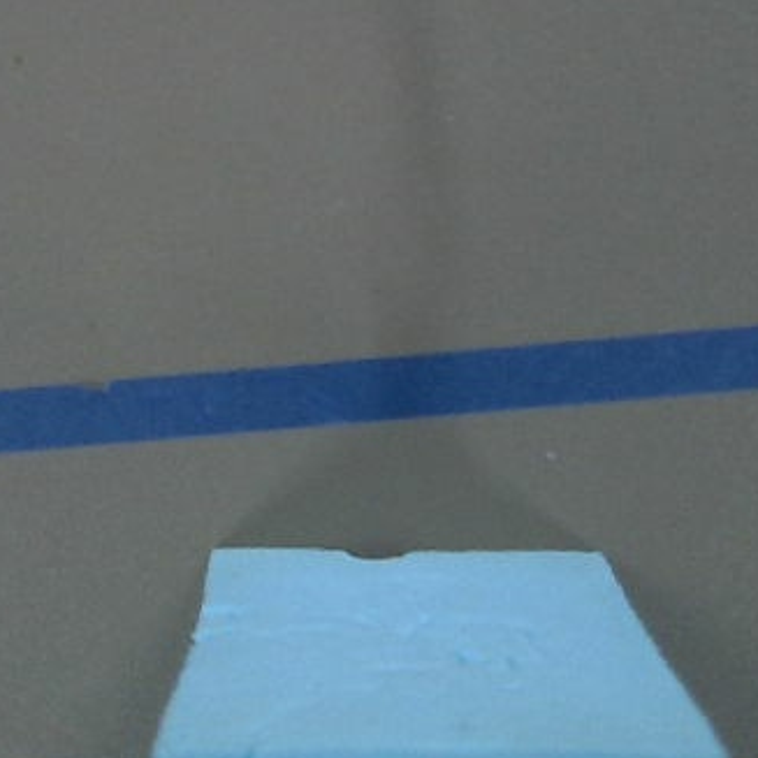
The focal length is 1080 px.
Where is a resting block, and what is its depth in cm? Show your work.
Pixel: (427, 668)
Opposite edges: (184, 669), (668, 669)
Apparent size = 668 - 184 = 484 px
Physical size ~ 5.8 cm
Depth = focal length * physical size / apparent size = 1080 * 5.8 / 484 = 12.9 cm
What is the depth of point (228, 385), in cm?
16.8
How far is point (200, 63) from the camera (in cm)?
16.3
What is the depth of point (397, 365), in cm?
16.7
